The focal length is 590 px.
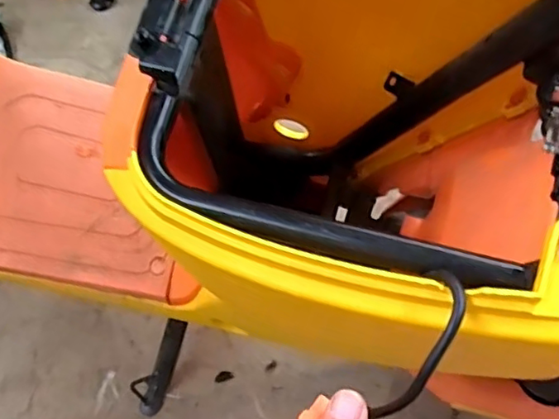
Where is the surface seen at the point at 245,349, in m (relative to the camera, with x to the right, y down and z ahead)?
(-0.049, 0.202, 0.825)

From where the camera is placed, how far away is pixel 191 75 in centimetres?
37.7

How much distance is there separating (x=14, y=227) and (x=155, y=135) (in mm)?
429

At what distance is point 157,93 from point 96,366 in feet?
1.886

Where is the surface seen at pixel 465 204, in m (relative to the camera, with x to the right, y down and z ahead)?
(0.155, -0.002, 0.496)

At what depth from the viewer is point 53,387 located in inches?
31.61

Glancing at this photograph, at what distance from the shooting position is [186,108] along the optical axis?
15.57 inches

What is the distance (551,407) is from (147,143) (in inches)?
18.48

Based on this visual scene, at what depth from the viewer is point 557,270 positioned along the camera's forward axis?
0.269 meters

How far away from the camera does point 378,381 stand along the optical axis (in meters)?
0.806

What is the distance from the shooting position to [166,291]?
638mm

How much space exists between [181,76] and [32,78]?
1.411 feet

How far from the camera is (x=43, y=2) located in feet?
4.576

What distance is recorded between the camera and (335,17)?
2.076 ft

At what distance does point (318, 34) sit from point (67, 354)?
0.554 metres

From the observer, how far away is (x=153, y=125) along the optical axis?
1.174ft

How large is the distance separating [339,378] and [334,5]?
46.3 cm

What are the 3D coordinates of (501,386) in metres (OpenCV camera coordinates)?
(0.226, 0.180, 0.577)
